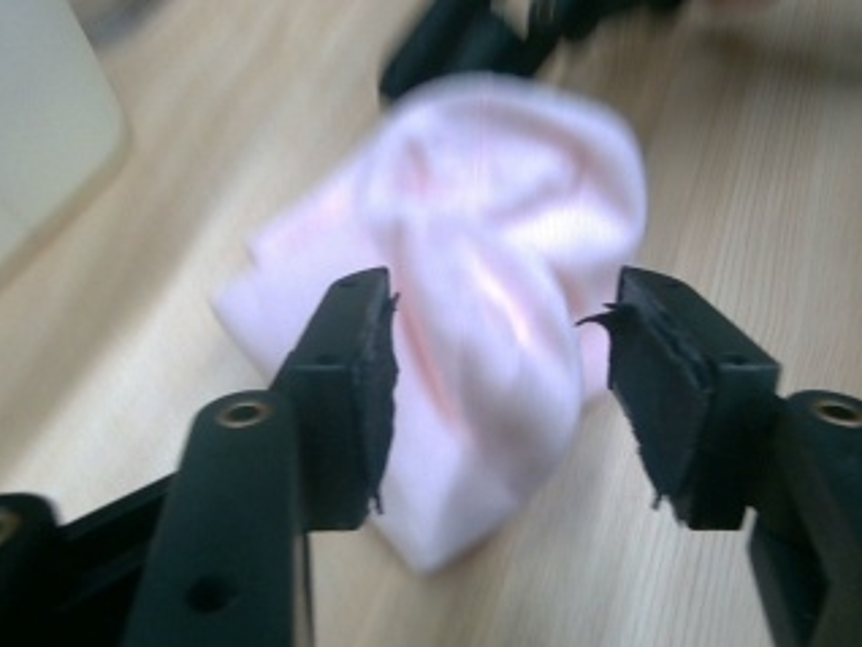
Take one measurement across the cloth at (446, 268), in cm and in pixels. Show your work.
Actual size ≈ 8.9 cm
Edge pixels: (346, 159), (579, 412)
Size in the image = √((579 - 346)² + (412 - 159)²) = 344 px
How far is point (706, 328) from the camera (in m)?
0.09
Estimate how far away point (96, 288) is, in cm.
17.5
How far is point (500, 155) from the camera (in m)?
0.15
